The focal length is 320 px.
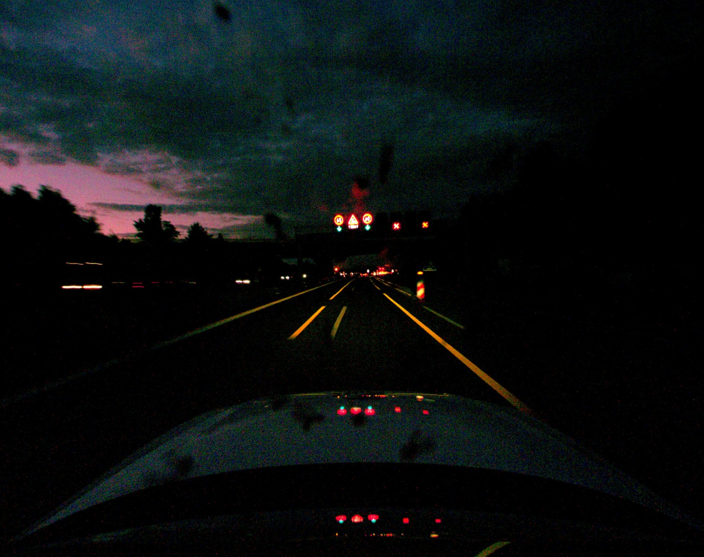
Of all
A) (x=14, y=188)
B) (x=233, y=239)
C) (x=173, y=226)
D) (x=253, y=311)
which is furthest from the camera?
(x=173, y=226)

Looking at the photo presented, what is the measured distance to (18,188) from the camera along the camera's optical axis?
40614 mm

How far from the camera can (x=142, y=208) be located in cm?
7016

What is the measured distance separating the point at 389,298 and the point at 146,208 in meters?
73.0

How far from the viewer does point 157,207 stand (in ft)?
233

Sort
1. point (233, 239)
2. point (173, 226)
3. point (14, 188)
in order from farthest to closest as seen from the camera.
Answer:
point (173, 226), point (233, 239), point (14, 188)

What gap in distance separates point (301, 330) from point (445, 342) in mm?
3845

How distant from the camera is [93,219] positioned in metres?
44.8

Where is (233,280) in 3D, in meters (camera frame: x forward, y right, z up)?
(70.32, -26.23, -0.34)

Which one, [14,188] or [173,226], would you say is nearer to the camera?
[14,188]

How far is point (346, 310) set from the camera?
42.6 feet

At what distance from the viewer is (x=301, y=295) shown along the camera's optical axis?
2155cm

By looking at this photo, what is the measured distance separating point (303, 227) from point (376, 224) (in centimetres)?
929

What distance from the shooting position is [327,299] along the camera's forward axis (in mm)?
18328

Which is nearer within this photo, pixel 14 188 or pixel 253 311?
pixel 253 311

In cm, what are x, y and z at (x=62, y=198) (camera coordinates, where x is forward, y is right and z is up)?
(4399, -4026, 1098)

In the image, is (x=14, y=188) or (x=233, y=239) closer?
(x=14, y=188)

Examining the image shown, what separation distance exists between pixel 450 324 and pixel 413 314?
2.39 m

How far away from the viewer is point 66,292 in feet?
105

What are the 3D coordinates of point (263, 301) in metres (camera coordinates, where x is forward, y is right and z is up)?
(17.44, -4.83, -1.26)

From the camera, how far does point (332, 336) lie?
7.73 metres

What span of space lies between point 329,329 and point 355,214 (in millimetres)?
32391

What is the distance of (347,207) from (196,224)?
2078 inches
